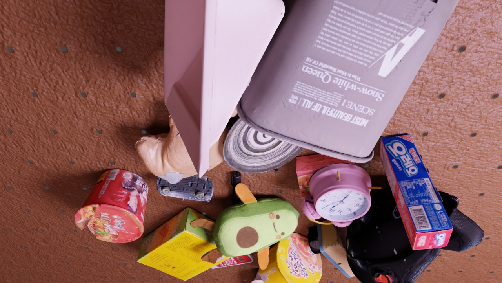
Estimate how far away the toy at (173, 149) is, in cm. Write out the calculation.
Opposite edges: (135, 147), (223, 147)
True size across the view ≈ 15.8 cm
Size in pixels = 223 − 135 = 88 px
Focal length ≈ 360 px
Depth = focal length × true size ÷ size in pixels = 360 × 15.8 ÷ 88 = 64.6 cm
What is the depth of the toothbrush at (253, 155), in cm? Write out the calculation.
Opposite edges: (224, 142), (280, 141)
True size across the view ≈ 10.8 cm
Size in pixels = √((280 − 224)² + (142 − 141)²) = 56 px
Depth = focal length × true size ÷ size in pixels = 360 × 10.8 ÷ 56 = 69.4 cm
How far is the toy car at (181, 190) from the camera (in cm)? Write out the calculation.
Opposite edges: (156, 187), (213, 189)
True size across the view ≈ 12.1 cm
Size in pixels = √((213 − 156)² + (189 − 187)²) = 57 px
Depth = focal length × true size ÷ size in pixels = 360 × 12.1 ÷ 57 = 76.4 cm
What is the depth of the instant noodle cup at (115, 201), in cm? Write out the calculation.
Opposite edges: (114, 168), (114, 242)
True size across the view ≈ 15.7 cm
Size in pixels = 242 − 168 = 74 px
Depth = focal length × true size ÷ size in pixels = 360 × 15.7 ÷ 74 = 76.4 cm
